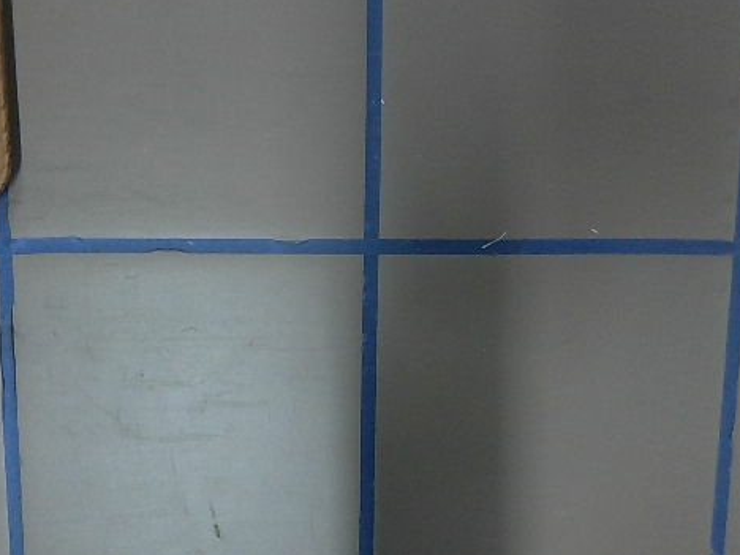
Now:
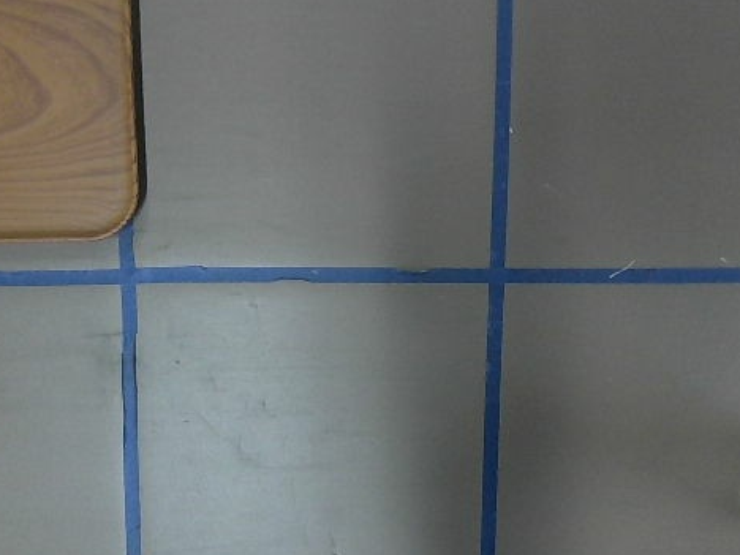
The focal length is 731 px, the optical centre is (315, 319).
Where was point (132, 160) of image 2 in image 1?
[2, 130]
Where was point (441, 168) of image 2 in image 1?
[314, 139]
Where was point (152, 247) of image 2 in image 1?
[27, 217]
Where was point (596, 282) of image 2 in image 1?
[469, 253]
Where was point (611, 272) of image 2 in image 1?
[482, 243]
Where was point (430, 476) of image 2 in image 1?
[309, 447]
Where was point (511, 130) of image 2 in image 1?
[383, 101]
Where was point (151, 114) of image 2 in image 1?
[23, 84]
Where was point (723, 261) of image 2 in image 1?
[594, 232]
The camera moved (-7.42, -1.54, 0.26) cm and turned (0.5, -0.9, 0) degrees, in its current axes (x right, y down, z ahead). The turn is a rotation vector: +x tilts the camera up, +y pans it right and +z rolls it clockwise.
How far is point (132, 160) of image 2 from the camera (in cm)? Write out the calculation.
In image 1: (2, 130)
Lens distortion: small
With the camera's turn undone = (2, 130) rotated by (-0.5, 0.9, 0) degrees = (16, 138)
Parallax in x = 16 - 132 = -116 px
Pixels from centre = 16 - 315 = -299 px
Depth = (focal length * move right - pixels from centre * move ahead) / parallax = (731 * (-7.42) - (-299) * 0.26) / (-116) = (-5424.02 - (-77.74)) / (-116) = -5346.28 / (-116) = 46.1 cm
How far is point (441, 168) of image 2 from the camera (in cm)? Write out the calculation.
In image 1: (314, 139)
Lens distortion: small
With the camera's turn undone = (314, 139) rotated by (-0.5, 0.9, 0) degrees = (325, 146)
Parallax in x = 325 - 441 = -116 px
Pixels from centre = 325 - 315 = 10 px
Depth = (focal length * move right - pixels from centre * move ahead) / parallax = (731 * (-7.42) - 10 * 0.26) / (-116) = (-5424.02 - 2.6) / (-116) = -5426.62 / (-116) = 46.8 cm
